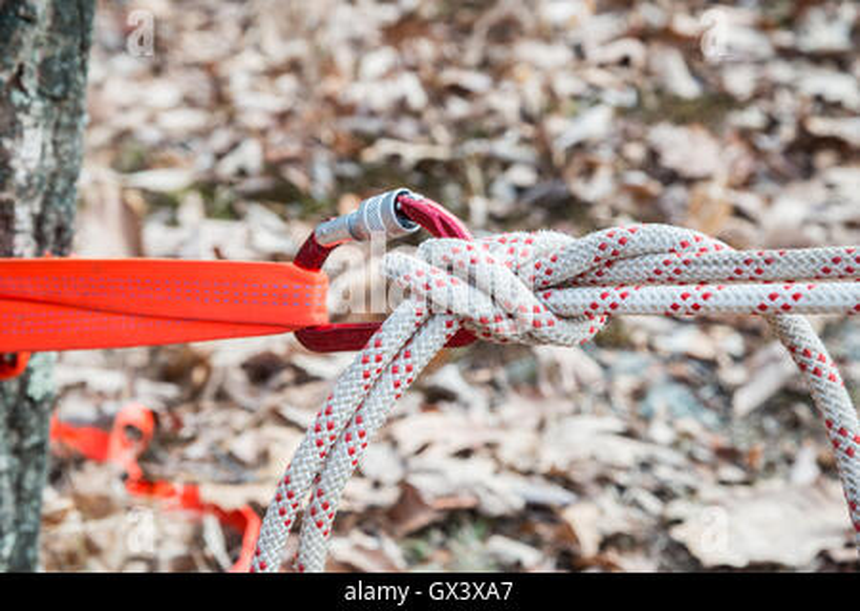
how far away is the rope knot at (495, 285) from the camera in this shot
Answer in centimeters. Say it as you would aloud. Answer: forty-four centimetres
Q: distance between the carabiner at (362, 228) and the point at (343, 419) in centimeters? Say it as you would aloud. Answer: seven centimetres
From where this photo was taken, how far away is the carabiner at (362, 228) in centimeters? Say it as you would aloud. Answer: forty-five centimetres
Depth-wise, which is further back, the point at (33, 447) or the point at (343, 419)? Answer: the point at (33, 447)
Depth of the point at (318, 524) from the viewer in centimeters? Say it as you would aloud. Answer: forty-three centimetres
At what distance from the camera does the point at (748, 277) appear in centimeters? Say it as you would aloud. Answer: forty-two centimetres
